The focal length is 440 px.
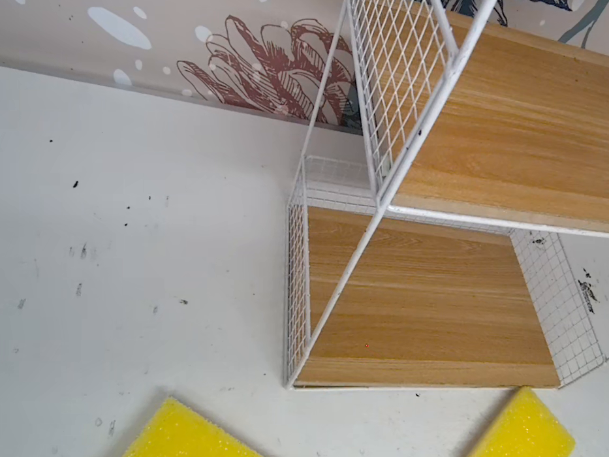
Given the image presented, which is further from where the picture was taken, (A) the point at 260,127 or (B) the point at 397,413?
(A) the point at 260,127

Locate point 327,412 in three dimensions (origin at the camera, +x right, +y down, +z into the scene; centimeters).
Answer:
(2.3, 15.3, 38.9)

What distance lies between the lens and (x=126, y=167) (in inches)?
19.66

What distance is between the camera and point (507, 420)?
393 millimetres

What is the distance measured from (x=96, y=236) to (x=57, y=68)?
248 mm

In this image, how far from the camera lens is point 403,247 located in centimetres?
49.9

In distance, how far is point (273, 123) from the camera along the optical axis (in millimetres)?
587

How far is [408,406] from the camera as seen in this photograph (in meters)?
0.405

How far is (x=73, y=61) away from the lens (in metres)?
0.578

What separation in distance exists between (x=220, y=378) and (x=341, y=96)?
393 mm

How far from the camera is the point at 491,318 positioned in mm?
466

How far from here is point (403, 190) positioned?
0.690ft

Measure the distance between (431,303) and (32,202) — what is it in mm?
399

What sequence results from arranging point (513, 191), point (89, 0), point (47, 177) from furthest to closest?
1. point (89, 0)
2. point (47, 177)
3. point (513, 191)

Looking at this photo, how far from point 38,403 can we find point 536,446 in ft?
1.378

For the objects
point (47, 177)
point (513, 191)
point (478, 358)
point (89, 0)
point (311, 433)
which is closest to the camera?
point (513, 191)

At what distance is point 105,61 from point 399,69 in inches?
17.24

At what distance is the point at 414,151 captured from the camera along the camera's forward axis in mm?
184

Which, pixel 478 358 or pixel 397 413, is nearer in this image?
pixel 397 413

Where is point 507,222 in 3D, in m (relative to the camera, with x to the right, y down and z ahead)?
(0.111, -0.003, 0.226)

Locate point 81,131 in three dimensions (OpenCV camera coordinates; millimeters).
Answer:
(-231, -95, 515)

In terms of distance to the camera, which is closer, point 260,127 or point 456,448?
point 456,448

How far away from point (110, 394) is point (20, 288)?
0.117 m
